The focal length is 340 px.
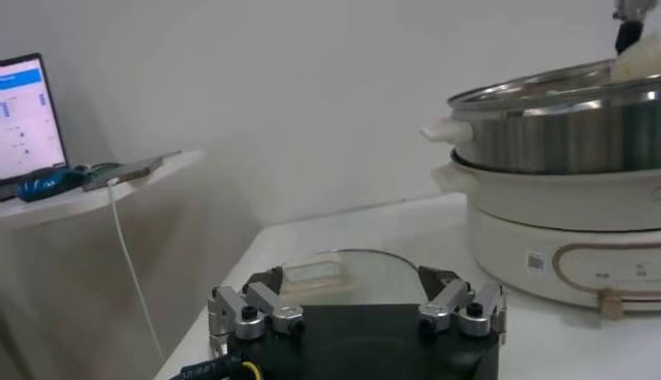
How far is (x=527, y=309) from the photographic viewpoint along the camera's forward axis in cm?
36.0

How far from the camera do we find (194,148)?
762 millimetres

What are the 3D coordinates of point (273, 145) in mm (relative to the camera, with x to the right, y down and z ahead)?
(-133, -105, 744)

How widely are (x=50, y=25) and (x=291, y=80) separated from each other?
528 mm

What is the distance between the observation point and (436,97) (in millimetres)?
684

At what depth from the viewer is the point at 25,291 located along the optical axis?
0.944 m

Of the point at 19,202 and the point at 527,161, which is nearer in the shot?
the point at 527,161

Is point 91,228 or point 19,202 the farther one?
point 91,228

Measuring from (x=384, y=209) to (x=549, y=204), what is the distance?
42.3cm

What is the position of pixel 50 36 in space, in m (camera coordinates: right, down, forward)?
(-0.606, -0.334, 0.718)

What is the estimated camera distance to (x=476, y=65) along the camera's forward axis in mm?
658

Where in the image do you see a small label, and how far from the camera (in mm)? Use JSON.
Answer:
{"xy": [534, 261], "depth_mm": 350}

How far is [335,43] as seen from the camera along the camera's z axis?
67.1cm

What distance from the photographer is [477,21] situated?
0.634 m

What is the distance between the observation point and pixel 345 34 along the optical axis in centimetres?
66.4

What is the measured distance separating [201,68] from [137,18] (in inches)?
6.32

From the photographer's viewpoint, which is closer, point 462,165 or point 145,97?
point 462,165

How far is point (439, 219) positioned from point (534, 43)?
38.0 cm
